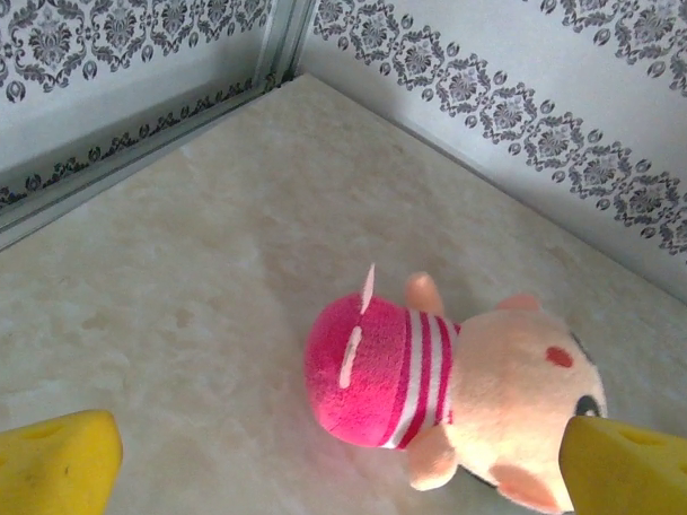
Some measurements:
Side of the plush doll seen at (468, 395) with respect to the end effector: left or right?
right

If we only count the gripper's forward direction, how far is the plush doll seen at (468, 395) from the fingertips?
11.1 cm

